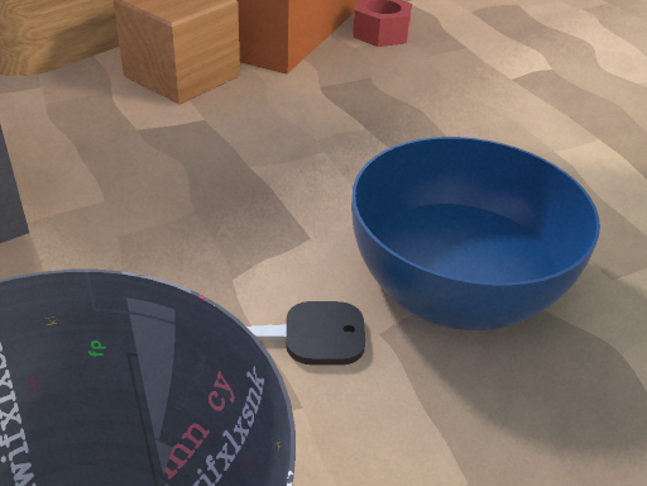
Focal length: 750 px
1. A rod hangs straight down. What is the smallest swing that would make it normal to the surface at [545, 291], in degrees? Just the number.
84
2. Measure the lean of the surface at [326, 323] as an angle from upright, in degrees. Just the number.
90
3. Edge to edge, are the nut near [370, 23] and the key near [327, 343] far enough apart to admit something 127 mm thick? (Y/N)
Y.
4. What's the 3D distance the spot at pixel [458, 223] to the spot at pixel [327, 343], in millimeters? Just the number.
84
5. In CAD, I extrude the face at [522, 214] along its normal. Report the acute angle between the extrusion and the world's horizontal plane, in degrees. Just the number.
29
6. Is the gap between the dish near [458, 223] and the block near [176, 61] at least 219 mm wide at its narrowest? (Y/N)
N.
